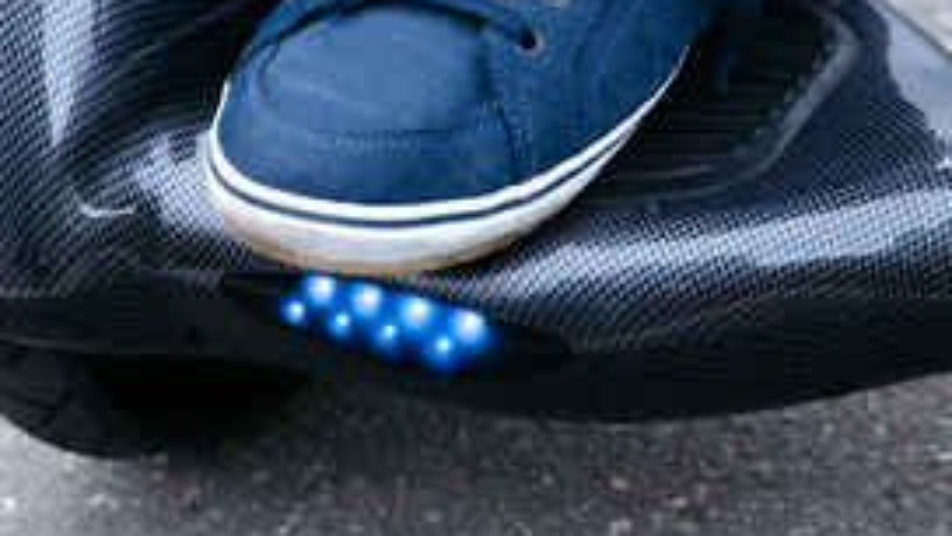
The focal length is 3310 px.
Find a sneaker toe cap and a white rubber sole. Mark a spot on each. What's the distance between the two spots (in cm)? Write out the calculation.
Sneaker toe cap: pixel (362, 124), depth ≈ 96.1 cm
White rubber sole: pixel (435, 218), depth ≈ 96.5 cm
Difference in the image plane ≈ 3.5 cm
Depth difference = 96.5 - 96.1 = 0.4 cm
Straight-line distance = √(difference in the image plane² + depth difference²) = √(3.5² + 0.4²) = 3.5 cm
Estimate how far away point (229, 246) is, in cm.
98.7
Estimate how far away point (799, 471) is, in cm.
108.2
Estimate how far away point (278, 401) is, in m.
1.107
